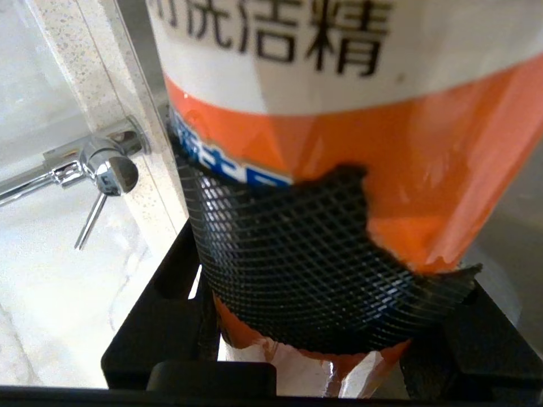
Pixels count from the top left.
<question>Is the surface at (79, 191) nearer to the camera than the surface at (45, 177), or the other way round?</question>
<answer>the surface at (45, 177)</answer>
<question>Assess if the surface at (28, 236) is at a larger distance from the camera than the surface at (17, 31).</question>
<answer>yep</answer>
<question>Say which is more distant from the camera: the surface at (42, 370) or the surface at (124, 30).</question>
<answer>the surface at (42, 370)</answer>
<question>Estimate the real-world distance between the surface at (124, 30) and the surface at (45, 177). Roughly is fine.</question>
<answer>roughly 180 millimeters</answer>
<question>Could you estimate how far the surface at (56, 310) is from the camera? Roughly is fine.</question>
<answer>roughly 535 millimeters</answer>
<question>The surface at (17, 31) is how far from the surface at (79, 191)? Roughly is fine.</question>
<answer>roughly 196 millimeters</answer>
